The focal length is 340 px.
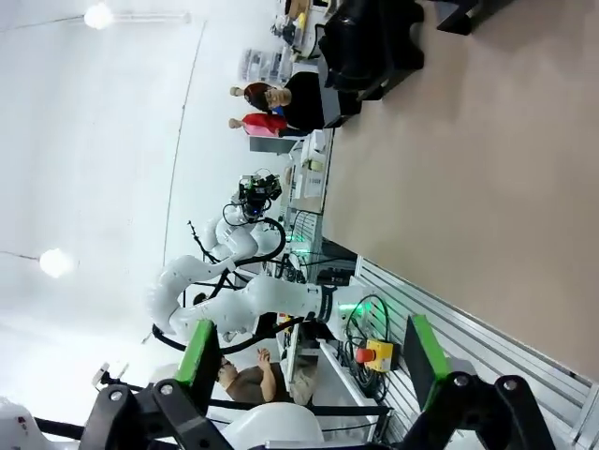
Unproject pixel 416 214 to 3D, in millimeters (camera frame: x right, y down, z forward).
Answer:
(198, -31, 558)

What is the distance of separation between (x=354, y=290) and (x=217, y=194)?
454.6cm

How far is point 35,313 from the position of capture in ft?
14.00

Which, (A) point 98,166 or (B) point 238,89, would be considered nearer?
(A) point 98,166

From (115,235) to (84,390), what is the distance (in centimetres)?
240.7

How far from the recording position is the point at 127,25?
440.9 cm

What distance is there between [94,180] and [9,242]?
6.271ft

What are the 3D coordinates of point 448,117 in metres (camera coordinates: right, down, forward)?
(0.231, -0.178, 0.473)

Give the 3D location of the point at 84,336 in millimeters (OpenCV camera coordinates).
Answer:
(-3260, 1566, 4225)

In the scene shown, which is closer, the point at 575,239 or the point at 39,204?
the point at 575,239

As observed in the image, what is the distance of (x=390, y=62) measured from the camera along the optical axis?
564 millimetres

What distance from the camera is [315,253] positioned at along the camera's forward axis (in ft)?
7.14

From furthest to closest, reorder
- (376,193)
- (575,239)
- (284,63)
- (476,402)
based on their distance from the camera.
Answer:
(284,63), (376,193), (575,239), (476,402)

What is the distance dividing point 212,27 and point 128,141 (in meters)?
2.42

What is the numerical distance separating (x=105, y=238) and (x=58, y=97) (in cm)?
248.5

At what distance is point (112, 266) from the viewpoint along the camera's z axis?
15.599 feet

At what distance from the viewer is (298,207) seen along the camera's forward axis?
292.7 centimetres

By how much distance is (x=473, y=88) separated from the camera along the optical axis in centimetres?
40.5

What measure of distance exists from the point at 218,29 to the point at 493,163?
5.99 metres

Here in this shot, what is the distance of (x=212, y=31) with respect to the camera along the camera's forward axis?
498.1 centimetres

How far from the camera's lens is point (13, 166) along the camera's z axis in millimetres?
4021

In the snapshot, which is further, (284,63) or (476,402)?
(284,63)

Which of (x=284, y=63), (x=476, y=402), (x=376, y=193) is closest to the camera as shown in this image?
(x=476, y=402)
